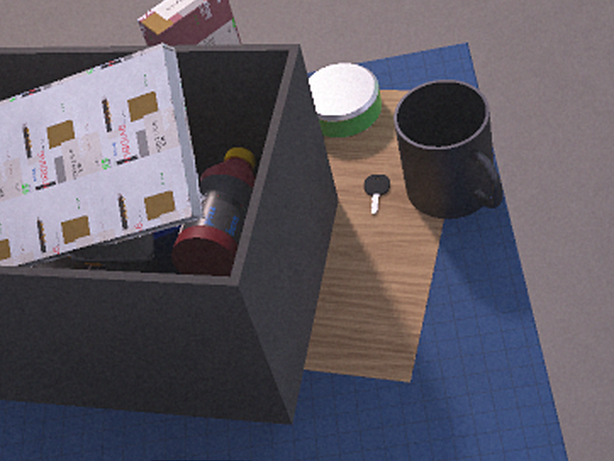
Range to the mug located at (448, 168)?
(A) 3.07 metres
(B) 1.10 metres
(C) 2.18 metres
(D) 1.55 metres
B
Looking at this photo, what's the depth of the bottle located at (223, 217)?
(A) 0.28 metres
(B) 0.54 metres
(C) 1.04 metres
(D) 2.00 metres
C
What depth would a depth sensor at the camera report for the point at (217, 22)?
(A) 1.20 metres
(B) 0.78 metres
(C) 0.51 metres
A
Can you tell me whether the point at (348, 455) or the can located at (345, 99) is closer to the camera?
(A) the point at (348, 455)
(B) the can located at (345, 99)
A
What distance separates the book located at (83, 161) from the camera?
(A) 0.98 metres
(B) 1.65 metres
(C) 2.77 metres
A
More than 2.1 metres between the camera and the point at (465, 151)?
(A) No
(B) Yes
A
